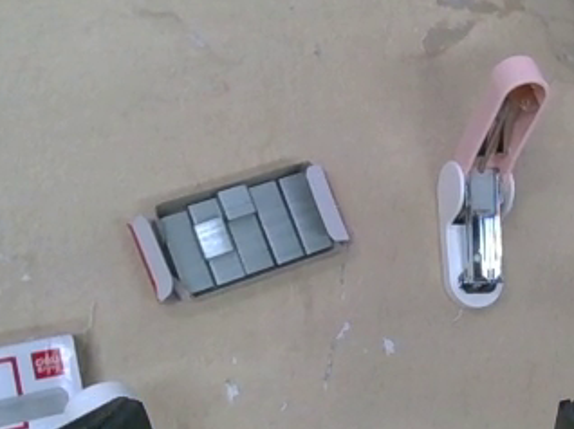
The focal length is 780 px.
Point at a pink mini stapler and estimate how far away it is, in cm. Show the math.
Location: (477, 188)
Opposite edges: (454, 298), (511, 57)
Size in pixels = sqrt((511 - 454)^2 + (298 - 57)^2) = 248 px
Actual size ≈ 10.8 cm
Distance = focal length * actual size / size in pixels = 780 * 10.8 / 248 = 34.0 cm
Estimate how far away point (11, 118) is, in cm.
30.3
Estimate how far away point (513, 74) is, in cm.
30.7
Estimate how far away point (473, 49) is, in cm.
38.1
